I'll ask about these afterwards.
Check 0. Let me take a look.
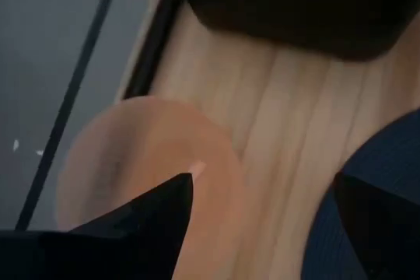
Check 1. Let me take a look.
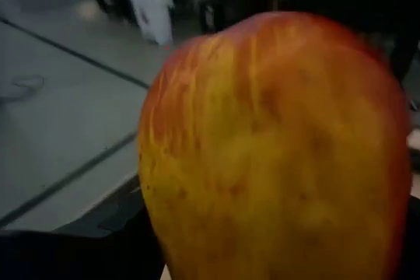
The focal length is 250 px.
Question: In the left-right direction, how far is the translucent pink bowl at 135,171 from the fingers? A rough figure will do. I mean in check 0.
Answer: That's 131 mm left.

